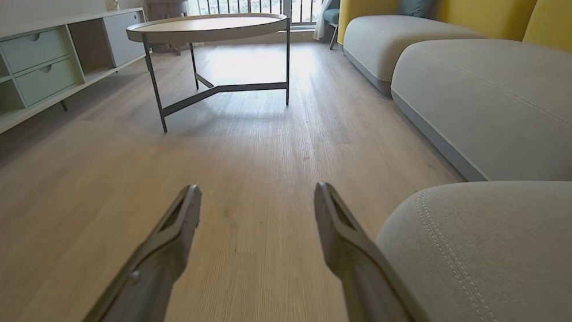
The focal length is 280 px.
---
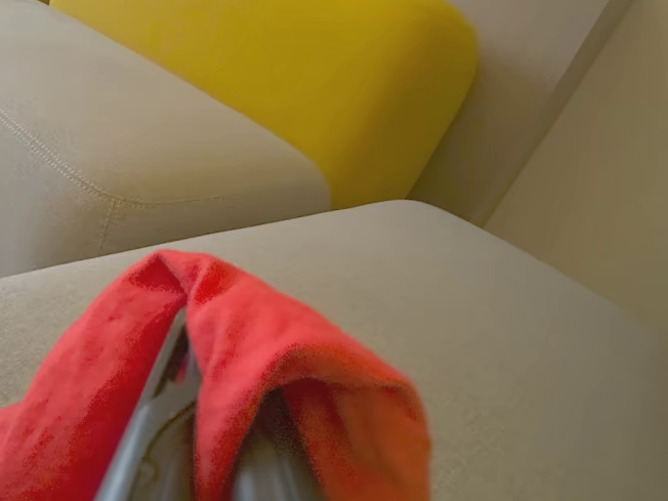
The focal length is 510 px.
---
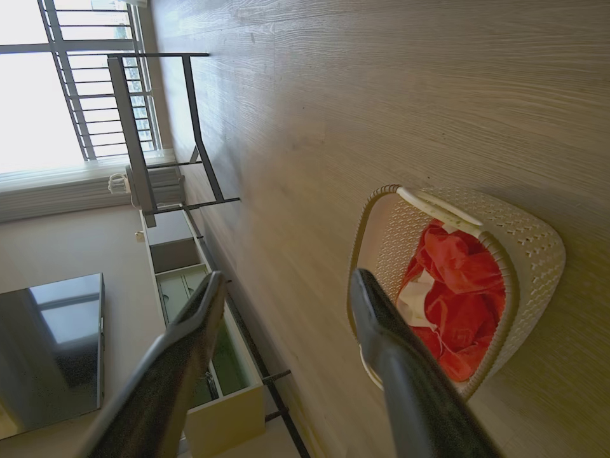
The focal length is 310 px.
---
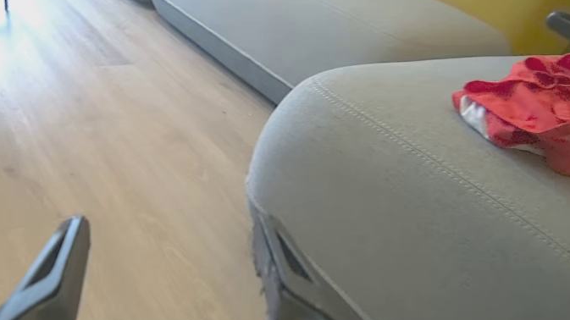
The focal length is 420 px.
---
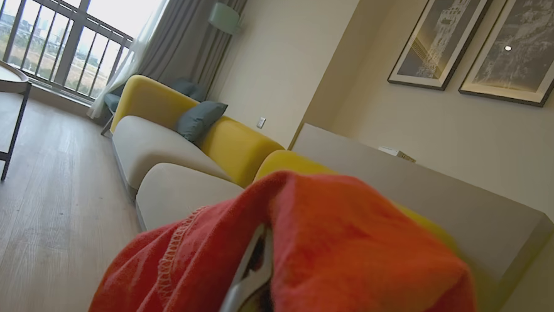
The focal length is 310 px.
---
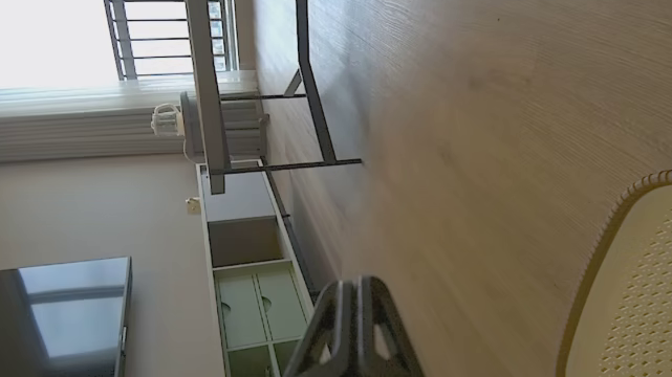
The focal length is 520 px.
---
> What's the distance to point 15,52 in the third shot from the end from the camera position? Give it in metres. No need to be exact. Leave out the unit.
1.1
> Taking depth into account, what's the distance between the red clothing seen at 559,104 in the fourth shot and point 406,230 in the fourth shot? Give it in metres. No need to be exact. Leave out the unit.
0.2
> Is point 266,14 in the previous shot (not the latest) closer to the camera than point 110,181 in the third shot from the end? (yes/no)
no
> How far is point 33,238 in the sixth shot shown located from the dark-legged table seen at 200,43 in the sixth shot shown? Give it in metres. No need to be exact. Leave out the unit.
2.0
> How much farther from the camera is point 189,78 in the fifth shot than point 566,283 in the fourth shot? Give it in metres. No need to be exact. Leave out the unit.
2.9
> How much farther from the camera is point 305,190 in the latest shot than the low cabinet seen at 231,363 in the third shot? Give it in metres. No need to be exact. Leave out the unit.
0.9
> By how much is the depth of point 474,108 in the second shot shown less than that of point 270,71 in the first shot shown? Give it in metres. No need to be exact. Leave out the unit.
1.1
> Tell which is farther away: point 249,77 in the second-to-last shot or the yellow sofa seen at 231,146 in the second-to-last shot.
point 249,77 in the second-to-last shot
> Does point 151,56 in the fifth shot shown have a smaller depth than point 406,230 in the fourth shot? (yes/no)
no
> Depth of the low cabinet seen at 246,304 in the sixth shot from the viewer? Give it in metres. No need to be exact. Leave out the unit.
1.9
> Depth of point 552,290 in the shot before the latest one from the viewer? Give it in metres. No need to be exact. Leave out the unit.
1.1
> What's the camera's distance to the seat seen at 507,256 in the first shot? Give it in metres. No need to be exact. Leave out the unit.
0.3
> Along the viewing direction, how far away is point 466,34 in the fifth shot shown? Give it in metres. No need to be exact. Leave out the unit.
1.7
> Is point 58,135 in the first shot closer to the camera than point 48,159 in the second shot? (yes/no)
no
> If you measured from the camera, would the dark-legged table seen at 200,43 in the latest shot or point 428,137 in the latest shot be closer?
point 428,137 in the latest shot
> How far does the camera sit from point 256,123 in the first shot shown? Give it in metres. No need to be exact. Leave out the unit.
1.4
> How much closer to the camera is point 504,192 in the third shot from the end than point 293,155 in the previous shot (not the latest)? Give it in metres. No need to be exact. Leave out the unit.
1.2
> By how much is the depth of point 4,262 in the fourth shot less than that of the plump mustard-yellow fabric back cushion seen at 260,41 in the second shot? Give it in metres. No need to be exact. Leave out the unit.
0.4
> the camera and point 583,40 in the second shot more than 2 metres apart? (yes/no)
no
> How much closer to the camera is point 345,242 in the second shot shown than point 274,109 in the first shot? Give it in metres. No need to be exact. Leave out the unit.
1.0
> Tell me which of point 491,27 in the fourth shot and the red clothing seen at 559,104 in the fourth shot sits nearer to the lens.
red clothing seen at 559,104 in the fourth shot
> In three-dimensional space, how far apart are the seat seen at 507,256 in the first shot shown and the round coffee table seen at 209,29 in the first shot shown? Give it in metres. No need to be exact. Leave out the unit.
1.2
